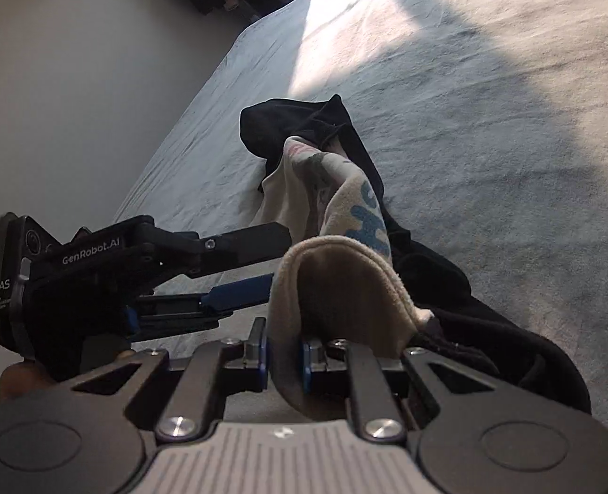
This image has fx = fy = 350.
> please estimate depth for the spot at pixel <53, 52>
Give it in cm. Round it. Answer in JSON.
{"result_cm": 134}
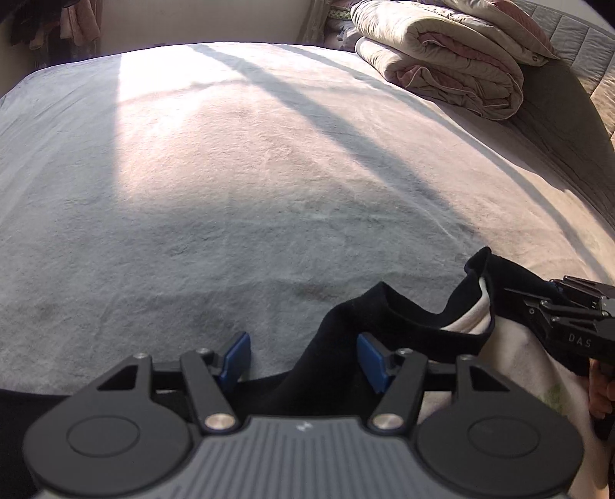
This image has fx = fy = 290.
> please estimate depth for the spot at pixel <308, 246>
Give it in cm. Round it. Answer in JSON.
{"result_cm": 21}
